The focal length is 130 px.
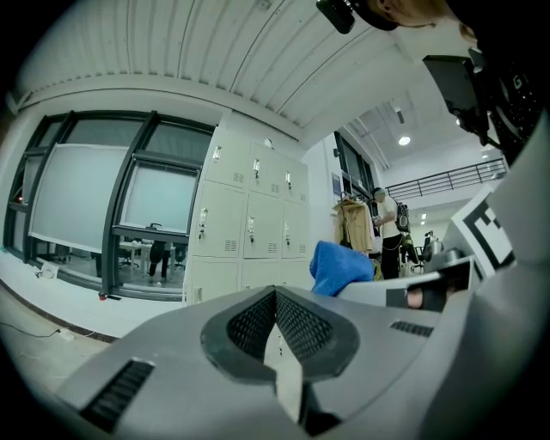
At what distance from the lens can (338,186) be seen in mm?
2430

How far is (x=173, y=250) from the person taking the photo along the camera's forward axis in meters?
1.161

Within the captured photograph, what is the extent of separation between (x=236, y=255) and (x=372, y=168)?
7.298 m

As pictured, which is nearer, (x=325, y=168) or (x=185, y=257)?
(x=185, y=257)

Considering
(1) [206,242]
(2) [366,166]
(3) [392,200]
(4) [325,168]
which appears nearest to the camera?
(1) [206,242]

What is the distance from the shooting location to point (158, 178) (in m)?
1.157

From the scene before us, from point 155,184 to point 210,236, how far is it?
1.172 metres

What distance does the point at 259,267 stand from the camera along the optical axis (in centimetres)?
83.5

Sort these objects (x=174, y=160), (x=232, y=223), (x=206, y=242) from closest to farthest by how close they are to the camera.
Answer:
(x=206, y=242), (x=232, y=223), (x=174, y=160)

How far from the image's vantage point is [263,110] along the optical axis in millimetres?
1561

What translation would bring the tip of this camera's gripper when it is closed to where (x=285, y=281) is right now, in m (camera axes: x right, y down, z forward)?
(0.079, 0.406, 0.821)

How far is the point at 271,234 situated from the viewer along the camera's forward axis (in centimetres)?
92.5

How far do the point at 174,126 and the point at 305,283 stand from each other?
2553 mm

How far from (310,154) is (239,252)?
6.946ft

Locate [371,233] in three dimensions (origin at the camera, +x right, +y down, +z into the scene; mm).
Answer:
(1310, 165, 1503)

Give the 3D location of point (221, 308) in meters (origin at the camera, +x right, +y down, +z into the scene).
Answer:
(-0.034, 0.056, 0.070)

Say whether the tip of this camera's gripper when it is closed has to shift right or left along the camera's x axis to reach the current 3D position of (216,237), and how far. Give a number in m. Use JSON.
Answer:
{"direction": "left", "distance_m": 0.344}

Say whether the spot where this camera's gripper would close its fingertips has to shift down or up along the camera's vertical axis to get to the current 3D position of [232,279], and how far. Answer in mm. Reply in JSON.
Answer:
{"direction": "down", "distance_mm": 305}

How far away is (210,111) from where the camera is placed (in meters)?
1.302

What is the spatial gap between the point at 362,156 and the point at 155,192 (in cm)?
706.6

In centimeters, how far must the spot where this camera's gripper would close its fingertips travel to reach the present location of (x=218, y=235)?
70.7

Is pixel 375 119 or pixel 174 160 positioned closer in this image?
pixel 174 160

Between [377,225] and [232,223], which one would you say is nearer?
[232,223]

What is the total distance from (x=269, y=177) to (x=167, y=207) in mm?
1161

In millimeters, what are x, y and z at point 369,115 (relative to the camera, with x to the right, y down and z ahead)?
(3342, -3696, 3152)

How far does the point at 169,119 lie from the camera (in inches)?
48.30

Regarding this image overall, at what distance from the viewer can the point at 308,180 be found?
123.9 cm
